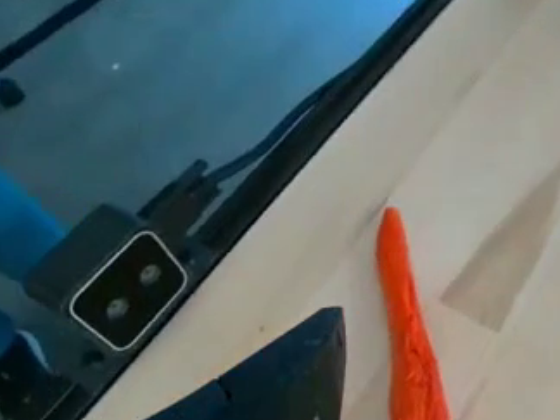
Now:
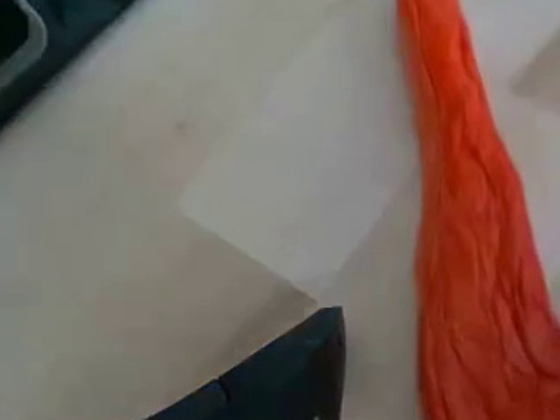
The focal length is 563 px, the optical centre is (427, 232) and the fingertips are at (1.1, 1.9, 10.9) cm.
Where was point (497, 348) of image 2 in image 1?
out of view
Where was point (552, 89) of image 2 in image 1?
[462, 301]
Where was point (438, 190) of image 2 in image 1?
[399, 368]
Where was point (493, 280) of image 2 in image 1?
out of view
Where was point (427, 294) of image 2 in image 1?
out of view
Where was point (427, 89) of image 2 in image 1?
[393, 304]
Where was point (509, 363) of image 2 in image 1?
out of view
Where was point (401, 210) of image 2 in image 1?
[381, 379]
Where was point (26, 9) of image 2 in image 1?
[178, 266]
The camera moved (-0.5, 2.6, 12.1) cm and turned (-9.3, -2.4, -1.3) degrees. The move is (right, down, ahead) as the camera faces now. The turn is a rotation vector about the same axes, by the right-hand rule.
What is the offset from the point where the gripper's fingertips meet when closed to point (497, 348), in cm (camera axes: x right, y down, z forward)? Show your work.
Match in image 1: out of view, so can't triangulate
Depth ≈ 9.6 cm
Right of the camera = (x − centre x) × depth ÷ focal length = (497 − 427) × 9.6 ÷ 563 = 1.2 cm
Down from the camera = (y − centre y) × depth ÷ focal length = (348 − 232) × 9.6 ÷ 563 = 2.0 cm
Offset = (right, down, depth) − fingertips = (1.2, 2.0, 9.6) − (1.1, 1.9, 10.9) = (0.1, 0.1, -1.3) cm
Between the fingers? yes
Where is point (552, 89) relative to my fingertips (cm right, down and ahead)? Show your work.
Match in image 1: (462, 301)
Lens distortion: small
Without the rotation = (462, 301) rotated by (9.3, 2.4, 1.3) degrees = (485, 210)
Disparity in y = 210 − 89 = 121 px
Pixels from centre = 210 − 232 = -22 px
Depth = (focal length × move down − pixels from centre × move ahead) ÷ disparity = (563 × 2.6 − (-22) × 12.1) ÷ 121 = (1463.8 − (-266.2)) ÷ 121 = 1730 ÷ 121 = 14.3 cm
Right of the camera = (x − centre x) × depth ÷ focal length = (552 − 427) × 14.3 ÷ 563 = 3.2 cm
Down from the camera = (y − centre y) × depth ÷ focal length = (89 − 232) × 14.3 ÷ 563 = -3.6 cm
Offset = (right, down, depth) − fingertips = (3.2, -3.6, 14.3) − (1.1, 1.9, 10.9) = (2.1, -5.5, 3.4) cm
Between the fingers? no
